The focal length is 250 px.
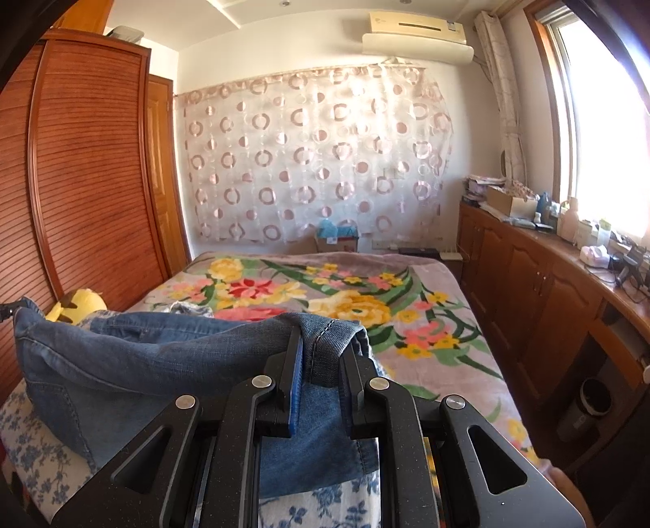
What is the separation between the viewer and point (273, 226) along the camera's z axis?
2065 millimetres

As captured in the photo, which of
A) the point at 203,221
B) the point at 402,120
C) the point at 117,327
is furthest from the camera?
the point at 203,221

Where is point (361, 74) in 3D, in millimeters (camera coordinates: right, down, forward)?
(334, -1487, 1471)

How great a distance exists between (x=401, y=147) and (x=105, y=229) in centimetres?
195.0

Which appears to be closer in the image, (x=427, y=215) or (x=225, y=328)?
(x=225, y=328)

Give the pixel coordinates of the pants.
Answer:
(142, 358)

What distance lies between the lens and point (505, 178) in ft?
4.468

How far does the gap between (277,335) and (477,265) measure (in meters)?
1.851

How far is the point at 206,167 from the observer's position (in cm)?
191.5

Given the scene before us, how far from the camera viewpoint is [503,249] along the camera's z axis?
1181 millimetres

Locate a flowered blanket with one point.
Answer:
(366, 301)

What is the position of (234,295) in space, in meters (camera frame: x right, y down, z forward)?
(-0.371, 0.114, 1.068)

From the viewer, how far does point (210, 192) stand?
2010 mm

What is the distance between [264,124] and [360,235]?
1.193 m

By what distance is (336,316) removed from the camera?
2.957ft

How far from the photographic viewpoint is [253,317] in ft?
2.978

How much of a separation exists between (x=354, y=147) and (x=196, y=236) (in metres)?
1.640

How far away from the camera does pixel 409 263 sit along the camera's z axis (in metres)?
1.249

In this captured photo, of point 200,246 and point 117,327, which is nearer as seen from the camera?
point 117,327
